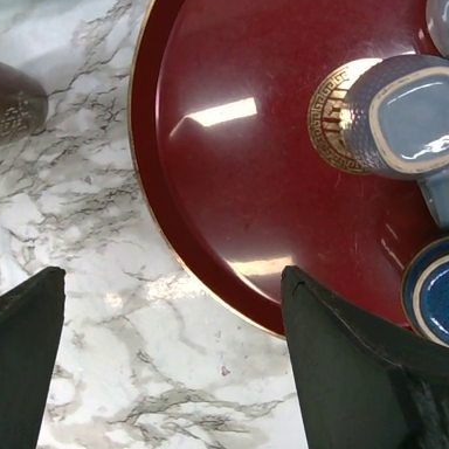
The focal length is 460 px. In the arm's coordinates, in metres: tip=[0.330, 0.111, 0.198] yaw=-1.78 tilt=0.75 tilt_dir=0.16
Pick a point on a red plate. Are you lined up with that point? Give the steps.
Red plate: pixel (255, 19)
Going straight down, the gripper lands at: (265, 201)
Gap right in the picture ≈ -0.007 m
Gap up in the picture ≈ 0.118 m
Picture right, in the arm's axes = (cos(yaw), sin(yaw)) = (cos(-1.78), sin(-1.78)) = (-0.208, -0.978)
Picture up, in the arm's axes = (-sin(yaw), cos(yaw)) = (0.978, -0.208)
Move = gap right * picture right + gap up * picture up = -0.007 * (-0.208, -0.978) + 0.118 * (0.978, -0.208) = (0.117, -0.018) m
Target = tip + move = (0.330, 0.111) + (0.117, -0.018) = (0.447, 0.093) m
Distance to move = sqrt(0.117^2 + (-0.018)^2) = 0.118 m
Lined up (within 0.02 m)? 0.118 >= 0.02, so no
